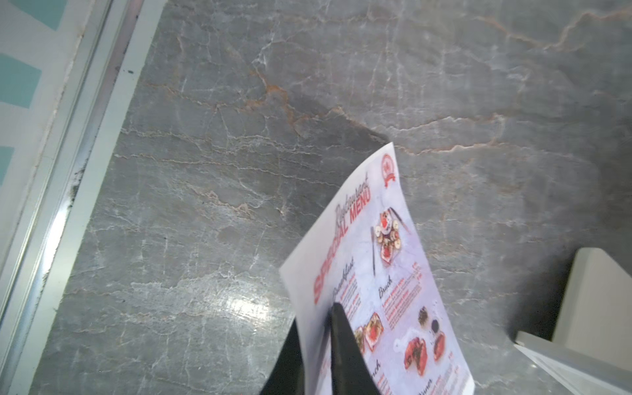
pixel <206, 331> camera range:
16.3 centimeters
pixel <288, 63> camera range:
16.0 centimeters
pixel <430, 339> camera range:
16.7 centimeters
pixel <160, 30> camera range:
15.0 centimeters
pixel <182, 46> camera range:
15.2 centimeters
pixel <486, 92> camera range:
17.9 centimeters
